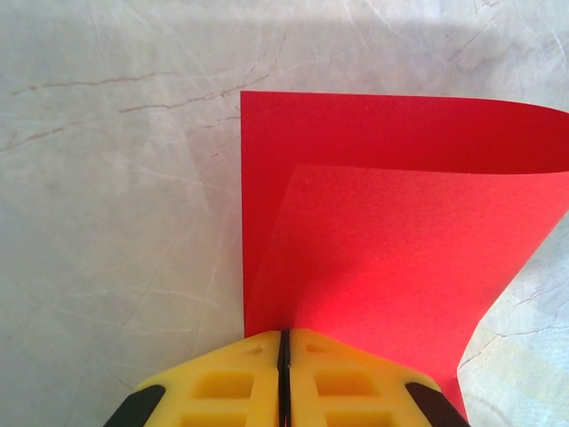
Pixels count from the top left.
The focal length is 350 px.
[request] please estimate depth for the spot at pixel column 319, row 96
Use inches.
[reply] I'd estimate 3.0 inches.
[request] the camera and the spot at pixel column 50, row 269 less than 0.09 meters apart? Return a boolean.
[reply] True
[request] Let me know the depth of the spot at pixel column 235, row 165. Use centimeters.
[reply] That's 7.2 centimeters.
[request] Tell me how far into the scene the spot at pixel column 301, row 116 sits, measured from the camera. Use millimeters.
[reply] 73 millimeters or so.
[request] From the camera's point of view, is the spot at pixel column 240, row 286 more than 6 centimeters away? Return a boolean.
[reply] True
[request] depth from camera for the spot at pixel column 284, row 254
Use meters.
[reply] Close to 0.080 meters.
